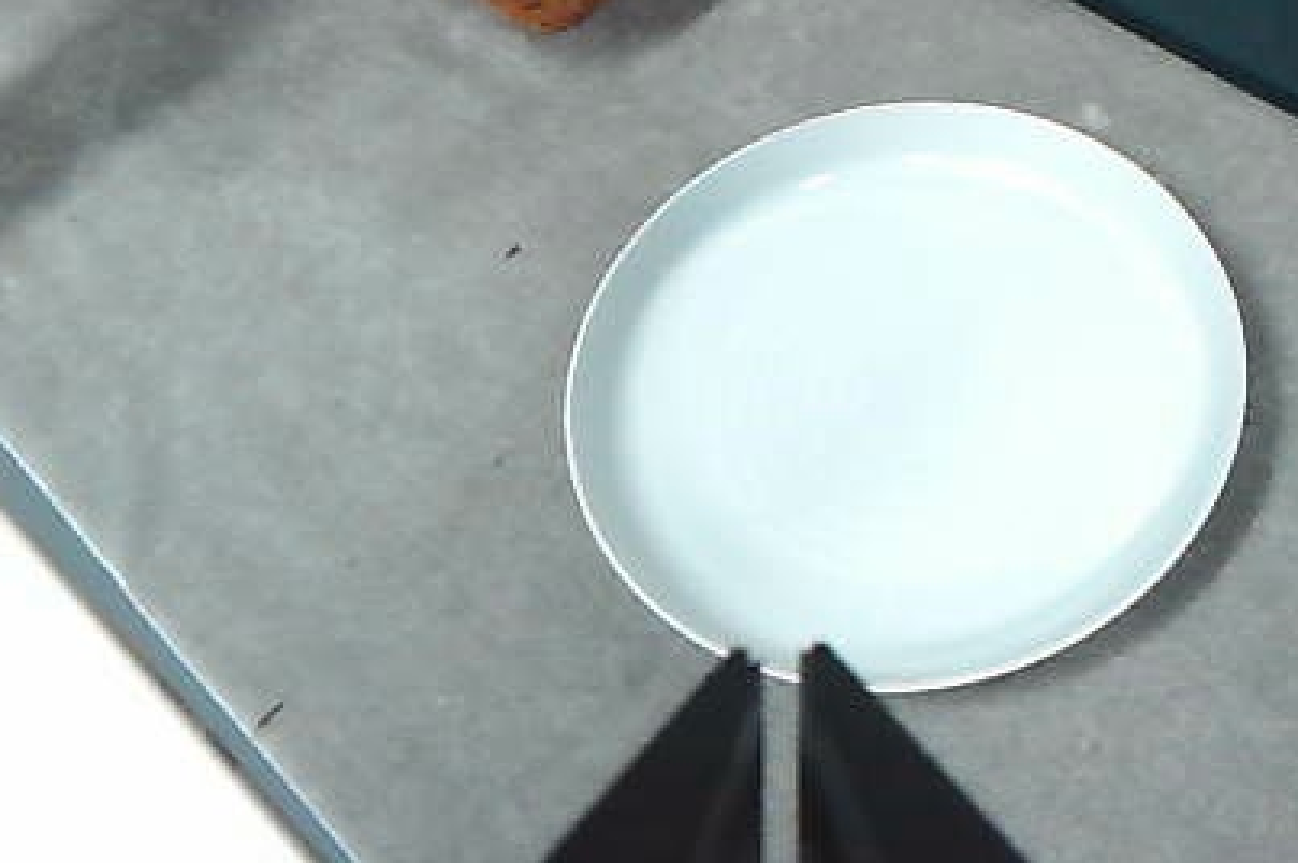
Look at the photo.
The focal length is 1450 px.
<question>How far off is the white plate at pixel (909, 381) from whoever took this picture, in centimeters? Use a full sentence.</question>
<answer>Seen from the camera, the white plate at pixel (909, 381) lies at a depth of 40.6 cm.</answer>
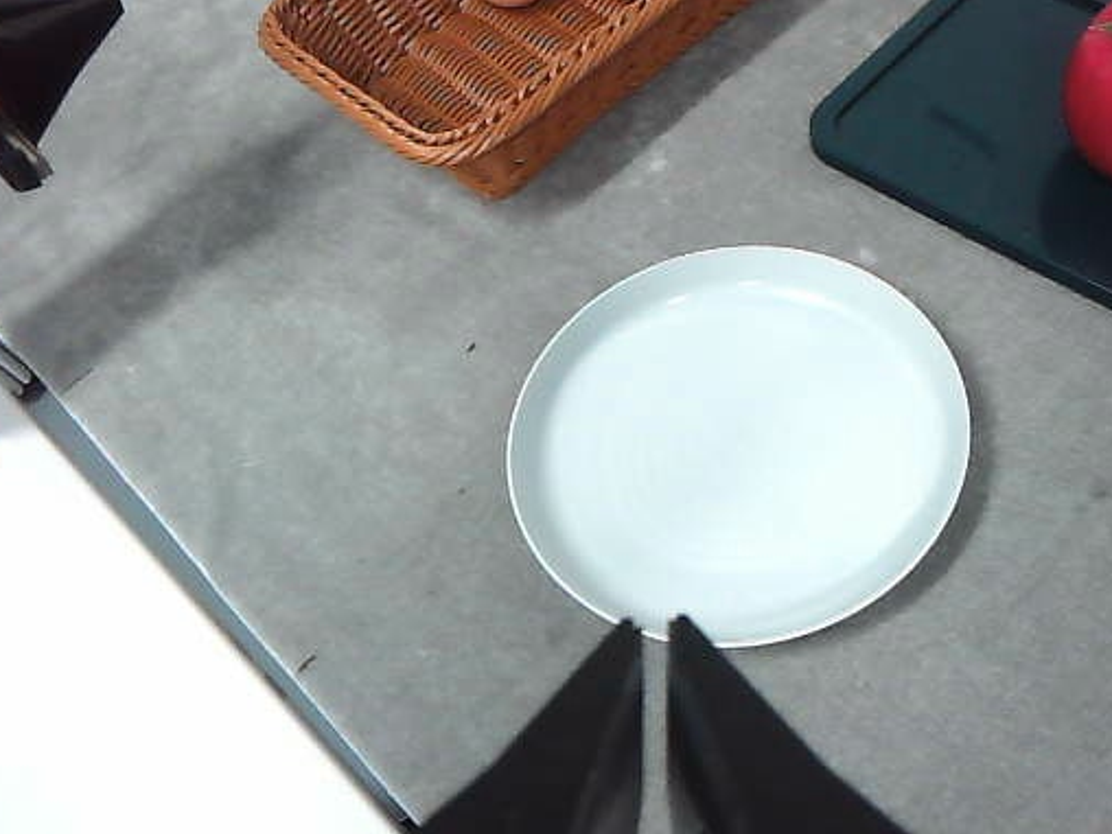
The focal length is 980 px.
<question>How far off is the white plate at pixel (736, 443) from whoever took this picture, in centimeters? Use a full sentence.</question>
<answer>Seen from the camera, the white plate at pixel (736, 443) lies at a depth of 40.5 cm.</answer>
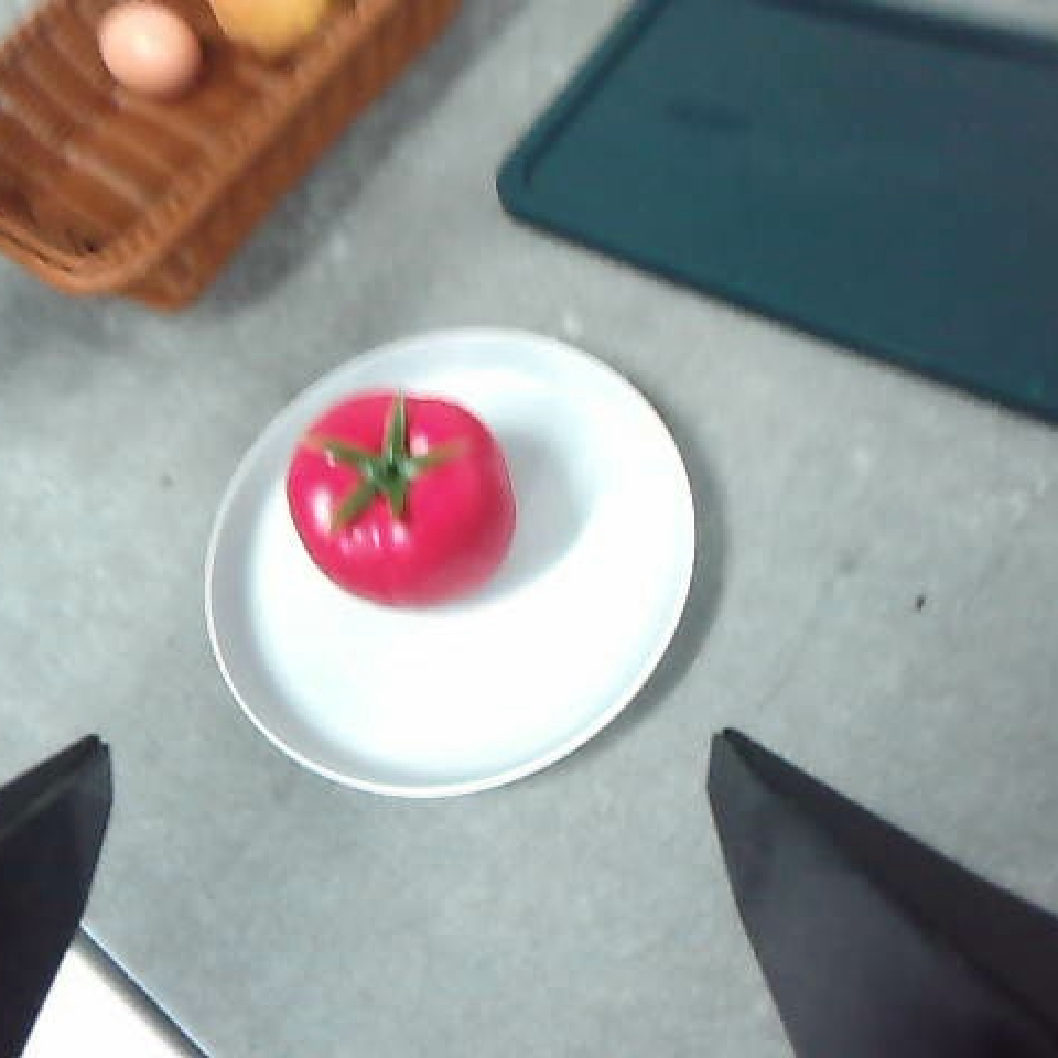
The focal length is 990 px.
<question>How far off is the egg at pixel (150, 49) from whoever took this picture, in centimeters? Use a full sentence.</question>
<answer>Seen from the camera, the egg at pixel (150, 49) lies at a depth of 50.5 cm.</answer>
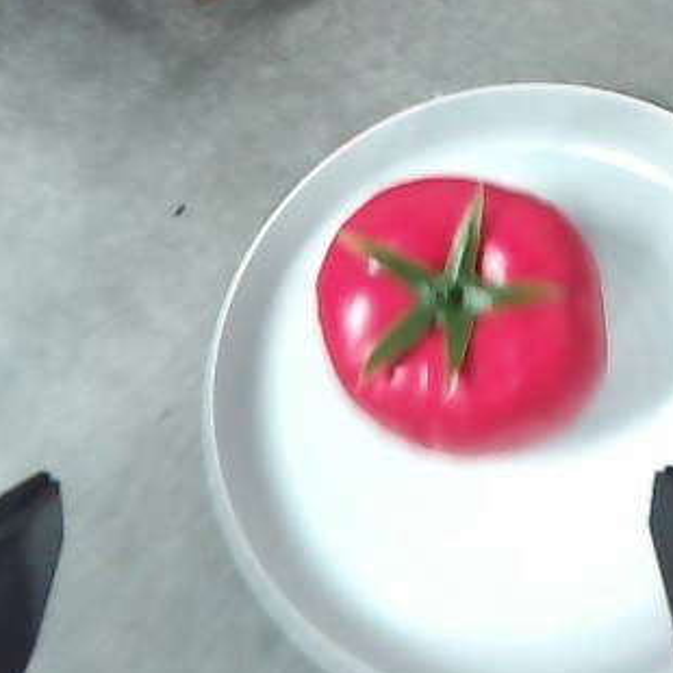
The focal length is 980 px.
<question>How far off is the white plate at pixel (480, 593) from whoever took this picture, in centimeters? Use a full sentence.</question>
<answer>Seen from the camera, the white plate at pixel (480, 593) lies at a depth of 27.7 cm.</answer>
